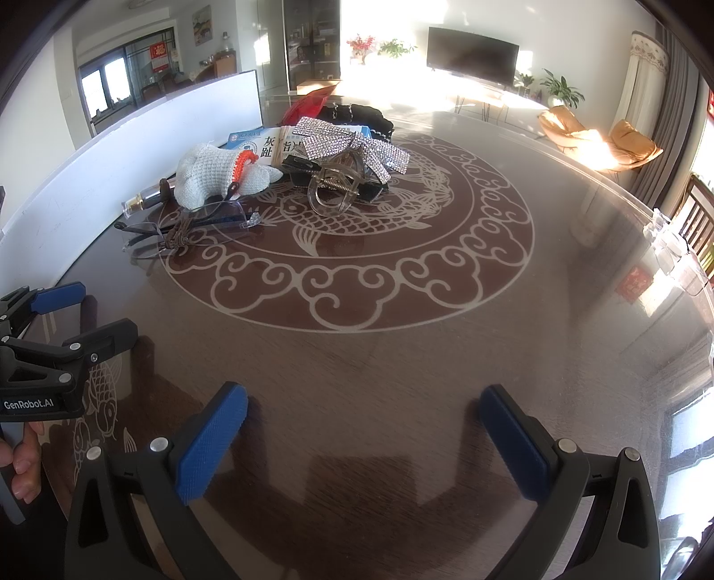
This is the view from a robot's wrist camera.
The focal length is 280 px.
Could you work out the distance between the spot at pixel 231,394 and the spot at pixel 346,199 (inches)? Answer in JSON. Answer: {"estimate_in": 5.6}
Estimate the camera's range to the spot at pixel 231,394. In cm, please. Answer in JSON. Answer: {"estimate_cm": 9.3}
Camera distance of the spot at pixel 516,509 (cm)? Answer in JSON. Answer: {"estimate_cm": 7.8}
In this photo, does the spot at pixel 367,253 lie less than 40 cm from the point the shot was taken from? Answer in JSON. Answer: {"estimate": true}
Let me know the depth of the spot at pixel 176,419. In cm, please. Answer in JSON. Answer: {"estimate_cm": 10.1}
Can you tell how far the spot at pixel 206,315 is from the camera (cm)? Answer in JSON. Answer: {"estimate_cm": 13.7}
